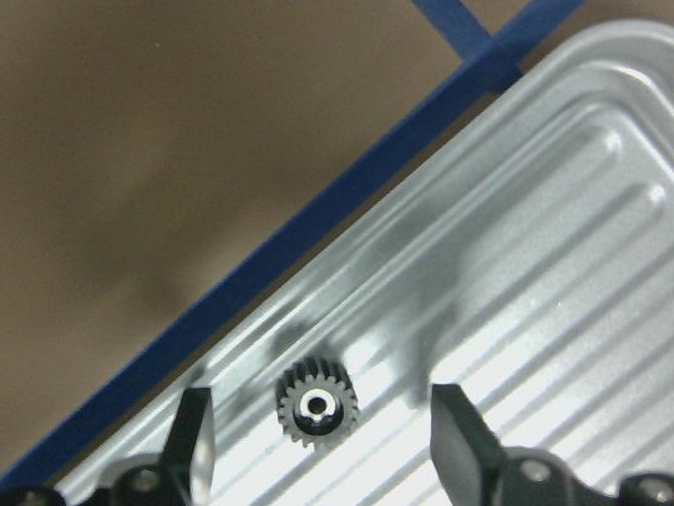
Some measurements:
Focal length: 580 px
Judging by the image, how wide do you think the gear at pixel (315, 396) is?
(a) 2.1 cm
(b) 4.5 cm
a
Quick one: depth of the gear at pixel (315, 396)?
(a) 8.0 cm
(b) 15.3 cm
b
